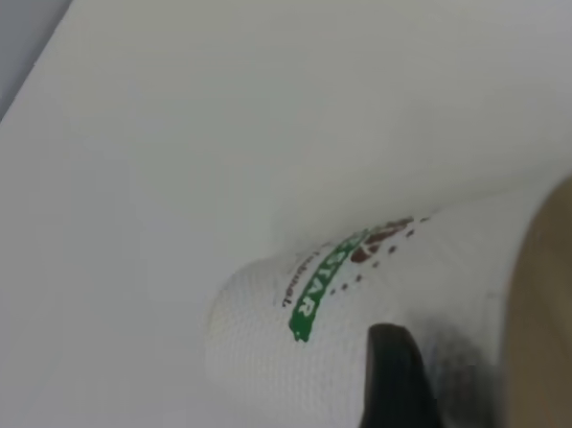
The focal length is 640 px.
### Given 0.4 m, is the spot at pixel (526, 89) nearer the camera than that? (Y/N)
Y

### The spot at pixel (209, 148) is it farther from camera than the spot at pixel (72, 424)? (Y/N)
N

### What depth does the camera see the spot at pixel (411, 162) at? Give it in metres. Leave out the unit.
0.239

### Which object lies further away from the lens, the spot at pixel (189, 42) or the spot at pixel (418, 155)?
spot at pixel (189, 42)

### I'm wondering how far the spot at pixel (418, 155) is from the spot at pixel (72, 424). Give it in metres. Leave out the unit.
0.306

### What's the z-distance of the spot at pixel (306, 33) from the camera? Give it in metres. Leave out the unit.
0.272

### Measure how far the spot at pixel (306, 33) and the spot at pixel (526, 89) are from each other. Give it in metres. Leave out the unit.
0.099

